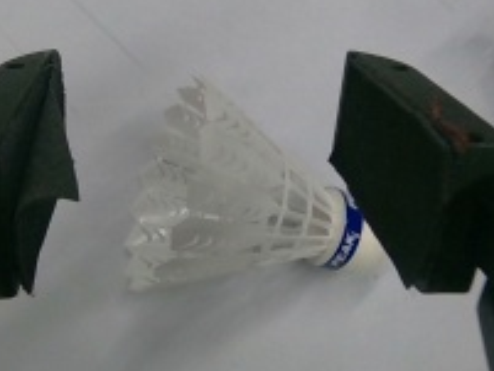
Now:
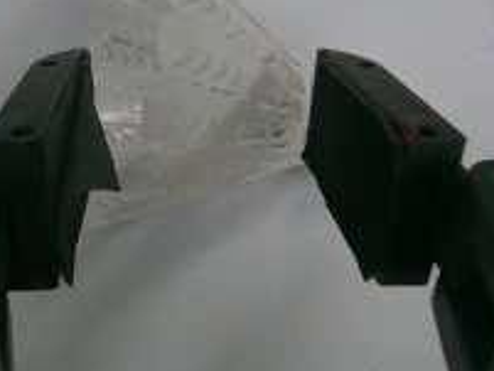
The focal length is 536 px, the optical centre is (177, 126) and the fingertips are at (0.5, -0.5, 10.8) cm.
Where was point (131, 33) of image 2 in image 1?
[179, 157]
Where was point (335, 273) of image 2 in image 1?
[351, 362]
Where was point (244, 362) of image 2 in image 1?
out of view
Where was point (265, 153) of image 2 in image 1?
[284, 244]
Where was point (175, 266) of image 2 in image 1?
[205, 348]
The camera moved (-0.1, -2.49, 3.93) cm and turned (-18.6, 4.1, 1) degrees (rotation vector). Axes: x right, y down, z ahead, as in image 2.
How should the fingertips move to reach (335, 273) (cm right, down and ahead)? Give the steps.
Same point in image 1: (351, 362)
Lens distortion: small
Corrected for the turn = (351, 362) rotated by (18.6, -4.1, -1) degrees = (300, 169)
Disparity in y = 169 - 273 = -104 px
Pixels from centre = 169 - 126 = 43 px
Depth = (focal length * move down - pixels from centre * move ahead) / disparity = (536 * (-2.49) - 43 * 3.93) / (-104) = (-1334.64 - 168.99) / (-104) = -1503.63 / (-104) = 14.5 cm
Right of the camera = (x - centre x) * depth / focal length = (335 - 177) * 14.5 / 536 = 4.3 cm
Down from the camera = (y - centre y) * depth / focal length = (273 - 126) * 14.5 / 536 = 4.0 cm
Offset = (right, down, depth) - fingertips = (4.3, 4.0, 14.5) - (0.5, -0.5, 10.8) = (3.8, 4.5, 3.7) cm
Would the fingertips close on that exact spot? no
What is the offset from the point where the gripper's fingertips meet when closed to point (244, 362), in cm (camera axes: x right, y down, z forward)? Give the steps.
Same point in image 1: out of view, so can't triangulate
Estimated depth: about 14.4 cm
Right of the camera = (x - centre x) * depth / focal length = (244 - 177) * 14.4 / 536 = 1.8 cm
Down from the camera = (y - centre y) * depth / focal length = (362 - 126) * 14.4 / 536 = 6.3 cm
Offset = (right, down, depth) - fingertips = (1.8, 6.3, 14.4) - (0.5, -0.5, 10.8) = (1.3, 6.8, 3.6) cm
Would the fingertips close on that exact spot? no
